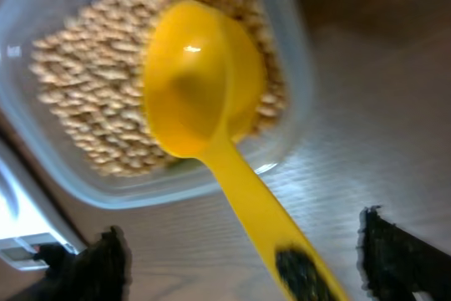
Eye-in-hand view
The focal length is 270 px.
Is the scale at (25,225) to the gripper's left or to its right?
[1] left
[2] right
[1]
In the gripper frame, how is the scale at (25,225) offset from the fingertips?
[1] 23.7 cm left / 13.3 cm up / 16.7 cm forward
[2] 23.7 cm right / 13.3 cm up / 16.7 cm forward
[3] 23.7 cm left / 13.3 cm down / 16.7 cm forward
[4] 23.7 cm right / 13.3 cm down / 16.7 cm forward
[3]
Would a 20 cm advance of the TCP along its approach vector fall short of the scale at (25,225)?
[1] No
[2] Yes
[1]
